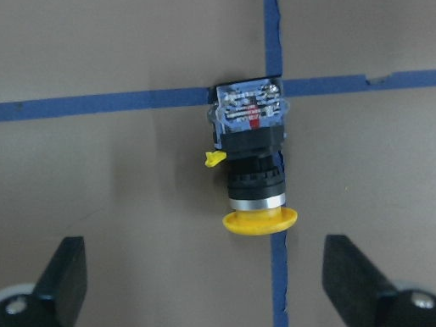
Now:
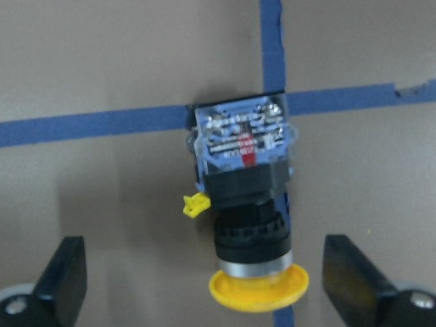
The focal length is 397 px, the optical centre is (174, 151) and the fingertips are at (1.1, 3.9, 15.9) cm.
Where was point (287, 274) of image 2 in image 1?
[281, 210]
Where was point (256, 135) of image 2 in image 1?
[260, 106]
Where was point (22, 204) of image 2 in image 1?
[84, 158]
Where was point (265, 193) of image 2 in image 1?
[265, 149]
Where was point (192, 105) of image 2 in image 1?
[213, 86]
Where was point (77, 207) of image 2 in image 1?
[124, 162]
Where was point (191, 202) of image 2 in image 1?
[211, 155]
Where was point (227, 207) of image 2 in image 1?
[238, 158]
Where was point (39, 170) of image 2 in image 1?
[97, 133]
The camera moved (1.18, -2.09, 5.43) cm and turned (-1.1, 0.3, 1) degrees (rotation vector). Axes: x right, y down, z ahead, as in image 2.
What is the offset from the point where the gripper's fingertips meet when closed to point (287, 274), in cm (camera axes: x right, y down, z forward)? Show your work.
Match in image 1: (281, 210)
Lens distortion: small
Without the rotation = (281, 210) rotated by (1.1, -0.3, -1) degrees = (279, 200)
Disparity in y = 200 - 274 = -74 px
Pixels from centre = 200 - 151 = 49 px
Depth = (focal length · move down - pixels from centre · move ahead) / disparity = (397 · (-2.09) - 49 · 5.43) / (-74) = (-829.73 - 266.07) / (-74) = -1095.8 / (-74) = 14.8 cm
Right of the camera = (x - centre x) · depth / focal length = (287 - 174) · 14.8 / 397 = 4.2 cm
Down from the camera = (y - centre y) · depth / focal length = (274 - 151) · 14.8 / 397 = 4.6 cm
Offset = (right, down, depth) - fingertips = (4.2, 4.6, 14.8) - (1.1, 3.9, 15.9) = (3.1, 0.7, -1.1) cm
Between the fingers? maybe
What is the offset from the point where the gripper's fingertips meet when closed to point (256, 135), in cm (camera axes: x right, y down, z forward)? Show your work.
Match in image 1: (260, 106)
Lens distortion: small
Without the rotation = (260, 106) rotated by (1.1, -0.3, -1) degrees = (257, 97)
Disparity in y = 97 - 135 = -38 px
Pixels from centre = 97 - 151 = -54 px
Depth = (focal length · move down - pixels from centre · move ahead) / disparity = (397 · (-2.09) - (-54) · 5.43) / (-38) = (-829.73 - (-293.22)) / (-38) = -536.51 / (-38) = 14.1 cm
Right of the camera = (x - centre x) · depth / focal length = (256 - 174) · 14.1 / 397 = 2.9 cm
Down from the camera = (y - centre y) · depth / focal length = (135 - 151) · 14.1 / 397 = -0.6 cm
Offset = (right, down, depth) - fingertips = (2.9, -0.6, 14.1) - (1.1, 3.9, 15.9) = (1.8, -4.5, -1.8) cm
Between the fingers? no
